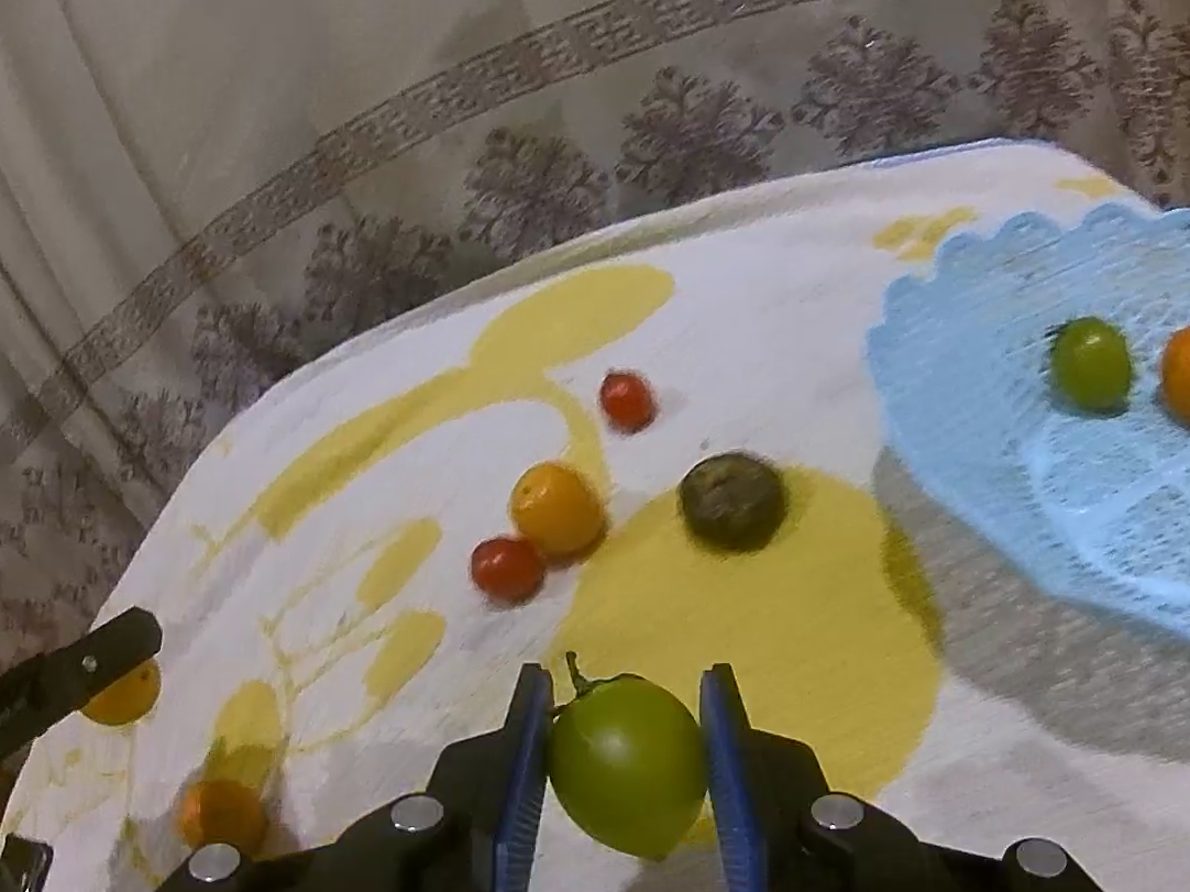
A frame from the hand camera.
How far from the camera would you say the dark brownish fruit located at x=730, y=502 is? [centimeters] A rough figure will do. 24
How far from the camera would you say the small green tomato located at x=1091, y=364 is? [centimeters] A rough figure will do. 20
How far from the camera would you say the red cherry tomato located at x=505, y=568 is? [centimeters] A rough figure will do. 27
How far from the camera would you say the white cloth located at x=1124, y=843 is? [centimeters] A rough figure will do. 12
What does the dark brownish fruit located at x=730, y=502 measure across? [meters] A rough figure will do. 0.04
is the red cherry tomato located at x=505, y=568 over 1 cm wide yes
